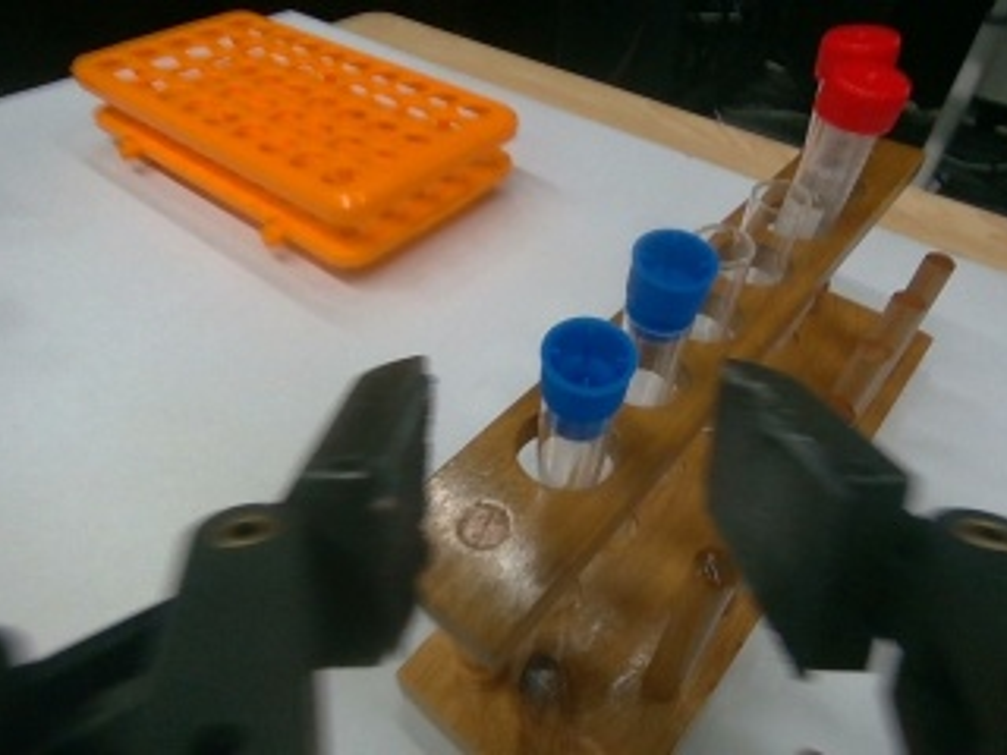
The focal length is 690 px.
Input: Which is closest to the camera between the blue-capped test tube at (590, 360) and the orange rack at (344, 149)?
Output: The blue-capped test tube
Input: What width must the gripper clear to close on the blue-capped test tube at (590, 360) (centimeters)?
Output: 1.3 centimeters
Input: what is distance of the wooden tube rack at (555, 583) to the camera
Answer in centimeters.
Output: 12.6 centimeters
